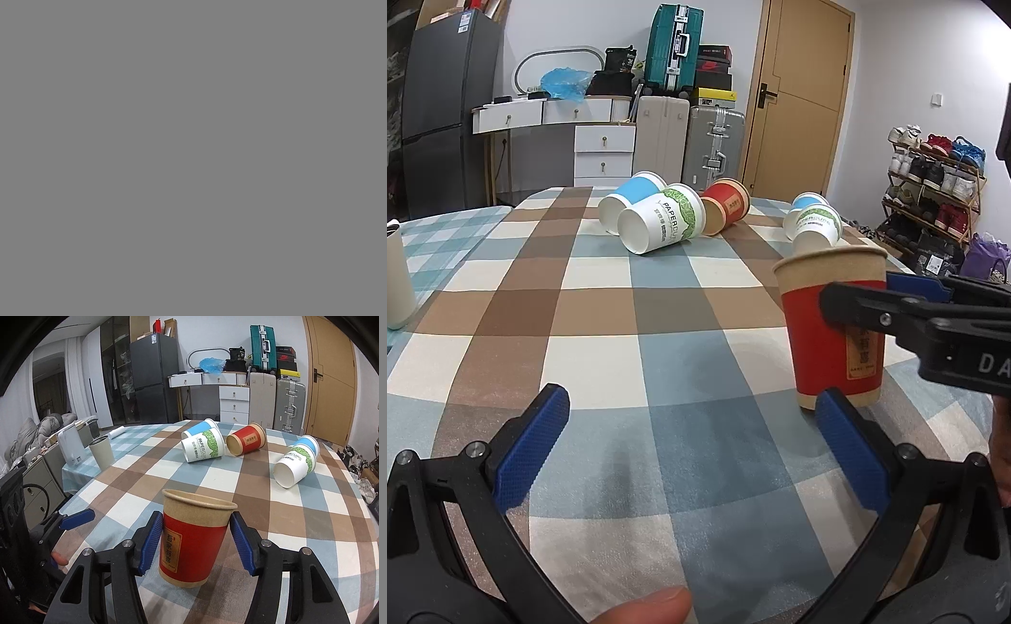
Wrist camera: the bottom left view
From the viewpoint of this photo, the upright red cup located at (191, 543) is 9.8 cm away.
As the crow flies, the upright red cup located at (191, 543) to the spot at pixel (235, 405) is 176.0 cm.
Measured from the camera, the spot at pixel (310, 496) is 21.5 cm away.
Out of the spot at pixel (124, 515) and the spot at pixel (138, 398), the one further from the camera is the spot at pixel (138, 398).
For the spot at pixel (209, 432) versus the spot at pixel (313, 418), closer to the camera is the spot at pixel (209, 432).
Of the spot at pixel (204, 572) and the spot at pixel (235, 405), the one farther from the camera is the spot at pixel (235, 405).
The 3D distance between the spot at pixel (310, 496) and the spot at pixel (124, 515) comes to 34.3 cm.
